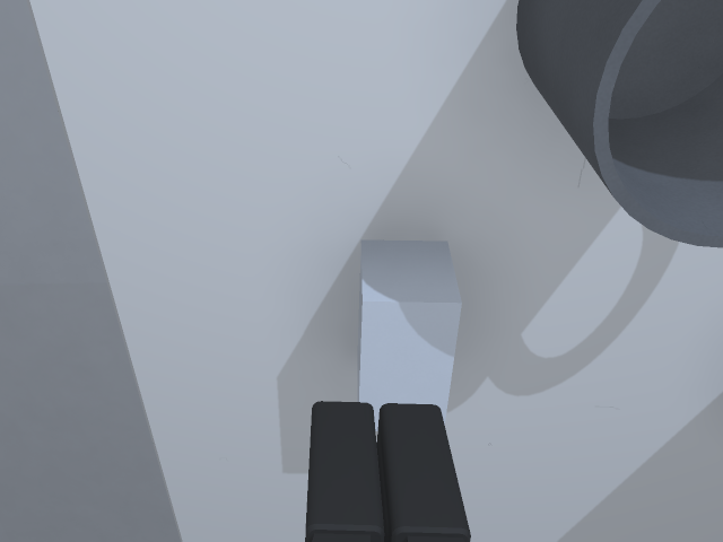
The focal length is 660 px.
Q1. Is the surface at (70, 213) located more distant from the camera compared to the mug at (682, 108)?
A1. yes

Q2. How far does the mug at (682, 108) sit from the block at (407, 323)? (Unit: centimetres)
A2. About 11.0 cm.

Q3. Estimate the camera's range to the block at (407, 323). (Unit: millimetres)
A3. Its depth is about 220 mm.

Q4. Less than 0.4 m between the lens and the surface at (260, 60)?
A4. yes

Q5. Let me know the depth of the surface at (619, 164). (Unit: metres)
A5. 0.180 m.

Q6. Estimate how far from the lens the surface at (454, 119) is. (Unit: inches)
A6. 8.7 in, roughly.

